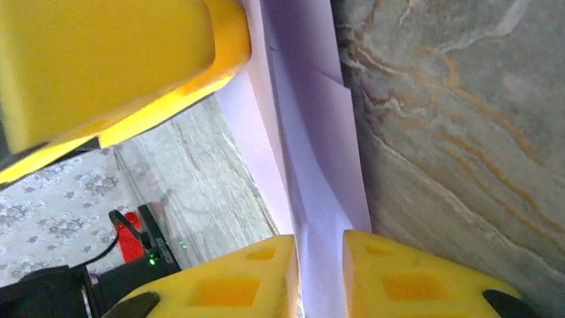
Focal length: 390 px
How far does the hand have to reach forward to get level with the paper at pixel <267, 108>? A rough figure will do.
3cm
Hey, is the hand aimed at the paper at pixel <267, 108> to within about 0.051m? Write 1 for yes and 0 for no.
1
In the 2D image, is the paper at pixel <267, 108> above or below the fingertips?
above
